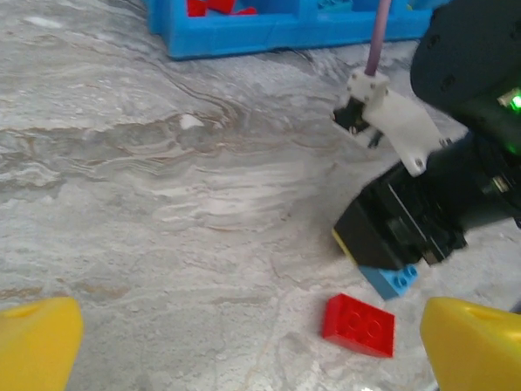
Relative to my gripper, is the bright blue three-part plastic bin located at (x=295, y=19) on the left or the right? -> Right.
Relative to my gripper, is the red lego located at (x=360, y=327) on the left or the right? -> Right.
Along the gripper's forward direction, how far do the fingertips have left to the bright blue three-part plastic bin? -> 13.4 inches.
